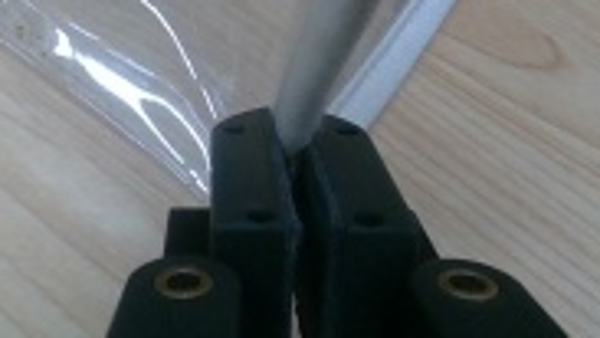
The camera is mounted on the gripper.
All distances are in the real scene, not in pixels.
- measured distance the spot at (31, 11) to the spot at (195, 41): 3.6 cm
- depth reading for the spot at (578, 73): 16.7 cm
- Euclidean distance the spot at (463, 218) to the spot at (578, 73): 4.7 cm
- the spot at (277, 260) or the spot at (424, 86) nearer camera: the spot at (277, 260)
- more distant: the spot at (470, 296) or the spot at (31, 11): the spot at (31, 11)
